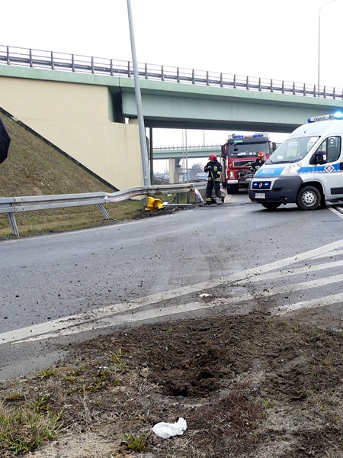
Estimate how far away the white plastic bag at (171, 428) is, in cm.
231.2
